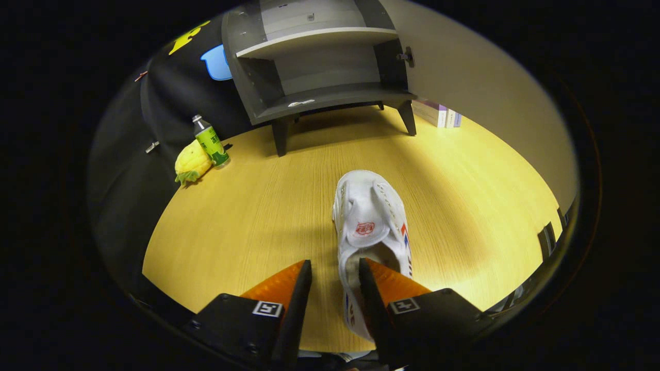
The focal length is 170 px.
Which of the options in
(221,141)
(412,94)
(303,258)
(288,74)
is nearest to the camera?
(303,258)

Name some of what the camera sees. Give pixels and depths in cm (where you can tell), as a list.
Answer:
- yellow wood-grain bench [247, 216]: 26.3 cm
- pale plain wall [479, 77]
- white shoe [370, 226]: 15.5 cm
- shoe cabinet [319, 66]: 37.9 cm

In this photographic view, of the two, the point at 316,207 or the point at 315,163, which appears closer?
the point at 316,207

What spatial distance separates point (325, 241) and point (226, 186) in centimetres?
29.1

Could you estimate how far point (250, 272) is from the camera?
189 mm

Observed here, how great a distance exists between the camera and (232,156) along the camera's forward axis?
0.452m

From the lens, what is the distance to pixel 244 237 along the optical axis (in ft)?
0.764

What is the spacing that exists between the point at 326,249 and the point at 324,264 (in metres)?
0.022

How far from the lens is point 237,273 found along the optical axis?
7.40 inches

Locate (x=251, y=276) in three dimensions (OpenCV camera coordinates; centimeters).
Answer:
(-11.3, 13.2, 18.4)

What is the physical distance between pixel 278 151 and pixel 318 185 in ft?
0.544

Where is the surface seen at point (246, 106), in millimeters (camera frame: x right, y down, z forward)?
(-166, -186, 248)

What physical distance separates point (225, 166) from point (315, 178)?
312 millimetres

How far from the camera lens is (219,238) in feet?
0.781

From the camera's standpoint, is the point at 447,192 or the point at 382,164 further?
the point at 382,164

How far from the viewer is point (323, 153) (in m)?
0.346

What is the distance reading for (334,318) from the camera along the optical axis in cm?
13.3

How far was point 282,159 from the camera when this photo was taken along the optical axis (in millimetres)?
362
